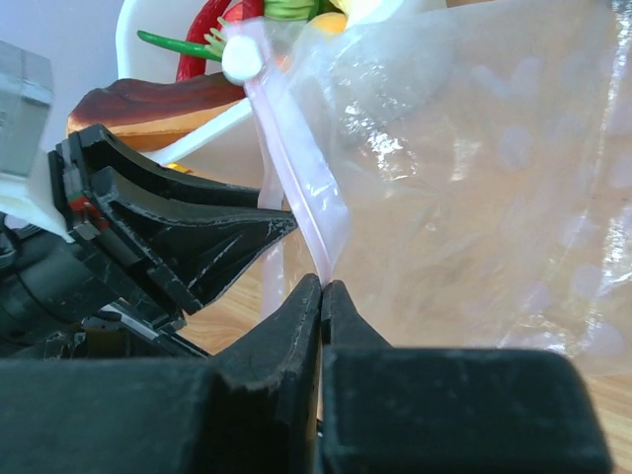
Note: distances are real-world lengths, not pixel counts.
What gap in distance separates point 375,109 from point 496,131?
11.3 centimetres

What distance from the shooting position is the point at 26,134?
16.0cm

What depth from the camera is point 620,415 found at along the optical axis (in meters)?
0.271

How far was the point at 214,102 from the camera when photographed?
41.8 cm

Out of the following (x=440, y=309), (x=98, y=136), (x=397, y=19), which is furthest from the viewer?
(x=397, y=19)

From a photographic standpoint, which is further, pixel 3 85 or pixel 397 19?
pixel 397 19

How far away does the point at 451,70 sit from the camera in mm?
393

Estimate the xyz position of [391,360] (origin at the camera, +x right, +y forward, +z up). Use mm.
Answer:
(6, 34, -10)

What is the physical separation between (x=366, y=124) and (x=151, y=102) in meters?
0.197

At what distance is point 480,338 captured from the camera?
329 mm

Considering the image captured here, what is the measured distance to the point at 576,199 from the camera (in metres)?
0.316

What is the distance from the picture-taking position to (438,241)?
0.363 m

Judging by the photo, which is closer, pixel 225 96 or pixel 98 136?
pixel 98 136

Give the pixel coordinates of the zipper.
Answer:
[293, 163]

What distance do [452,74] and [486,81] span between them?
1.26 inches

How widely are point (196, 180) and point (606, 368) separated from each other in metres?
0.302

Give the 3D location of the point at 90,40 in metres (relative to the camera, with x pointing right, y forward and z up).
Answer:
(-0.373, 0.718, 0.326)

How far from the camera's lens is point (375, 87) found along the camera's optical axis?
39.9 cm
